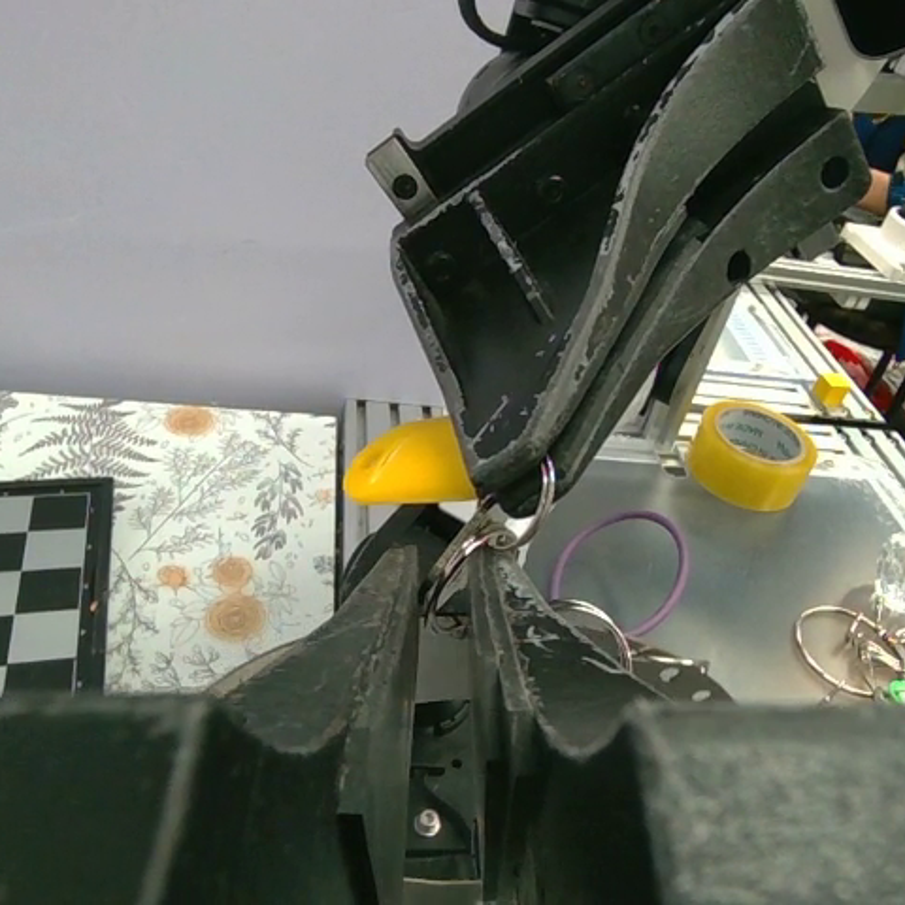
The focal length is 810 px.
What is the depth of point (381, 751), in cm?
8.9
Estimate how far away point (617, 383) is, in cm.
14.9
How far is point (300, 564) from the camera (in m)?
0.58
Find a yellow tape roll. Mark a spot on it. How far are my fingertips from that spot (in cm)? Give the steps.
Where the fingertips would meet: pixel (450, 563), depth ≈ 14.9 cm
Yellow tape roll: pixel (753, 455), depth ≈ 73.7 cm
Ahead = object depth − fingertip depth = 73.7 − 14.9 = 58.8 cm
Right of the fingertips ≈ 26.7 cm
Down from the fingertips ≈ -2.4 cm
Straight-line distance = √(ahead² + right² + down²) = √(58.8² + 26.7² + (-2.4)²) = 64.6 cm
